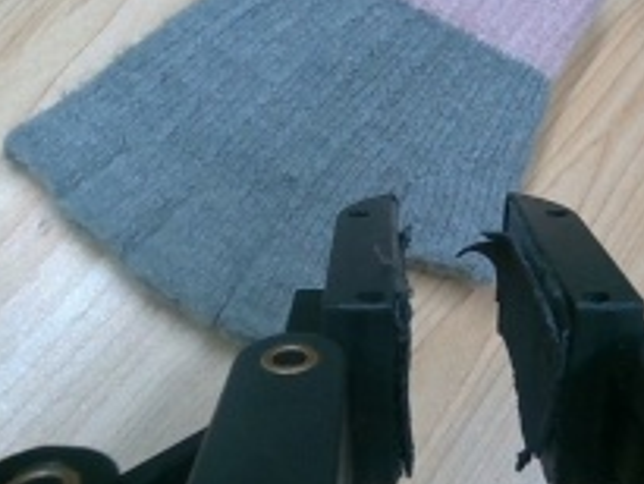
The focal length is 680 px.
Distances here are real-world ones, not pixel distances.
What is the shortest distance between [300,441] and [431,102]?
0.132 m

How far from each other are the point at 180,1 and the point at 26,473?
0.166m

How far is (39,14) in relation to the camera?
19.8cm

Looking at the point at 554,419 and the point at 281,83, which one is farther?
the point at 281,83

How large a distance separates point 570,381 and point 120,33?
164mm

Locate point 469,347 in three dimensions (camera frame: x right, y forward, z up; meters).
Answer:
(0.036, 0.161, -0.025)

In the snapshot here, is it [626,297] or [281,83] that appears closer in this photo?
[626,297]

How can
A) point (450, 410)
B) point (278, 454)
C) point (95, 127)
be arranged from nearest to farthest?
point (278, 454)
point (450, 410)
point (95, 127)

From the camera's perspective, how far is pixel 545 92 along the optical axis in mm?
181

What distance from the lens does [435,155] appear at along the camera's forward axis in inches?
6.82

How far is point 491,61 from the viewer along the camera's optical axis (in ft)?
0.601

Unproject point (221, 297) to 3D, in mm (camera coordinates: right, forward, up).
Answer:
(-22, 154, -12)

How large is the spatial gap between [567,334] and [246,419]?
0.038 metres

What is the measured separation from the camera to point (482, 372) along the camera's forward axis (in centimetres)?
15.8

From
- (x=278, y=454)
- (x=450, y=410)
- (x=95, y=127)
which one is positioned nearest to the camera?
(x=278, y=454)

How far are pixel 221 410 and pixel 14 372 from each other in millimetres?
101

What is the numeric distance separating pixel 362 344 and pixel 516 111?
4.62 inches

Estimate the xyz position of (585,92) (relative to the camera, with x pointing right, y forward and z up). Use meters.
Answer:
(0.080, 0.200, 0.045)

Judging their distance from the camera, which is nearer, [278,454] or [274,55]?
[278,454]

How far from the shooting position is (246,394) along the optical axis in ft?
0.233

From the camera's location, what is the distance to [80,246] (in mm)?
167

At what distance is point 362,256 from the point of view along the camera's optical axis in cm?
9.2

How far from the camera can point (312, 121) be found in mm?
175
